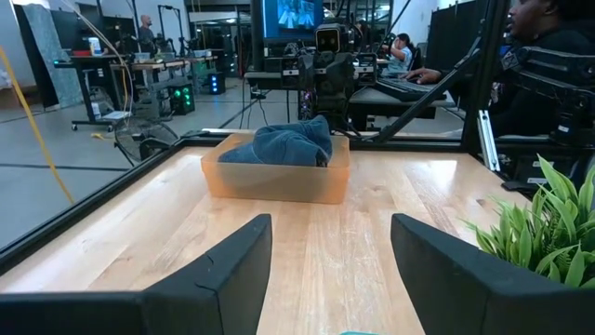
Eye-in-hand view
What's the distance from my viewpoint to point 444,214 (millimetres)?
About 472 millimetres.
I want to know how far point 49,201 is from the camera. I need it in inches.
About 91.1 inches.
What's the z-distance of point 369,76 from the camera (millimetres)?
About 555 millimetres.
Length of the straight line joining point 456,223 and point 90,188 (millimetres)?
About 2887 millimetres.
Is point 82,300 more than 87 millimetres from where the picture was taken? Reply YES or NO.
NO.
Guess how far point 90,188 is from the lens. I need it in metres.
About 2.524 metres.
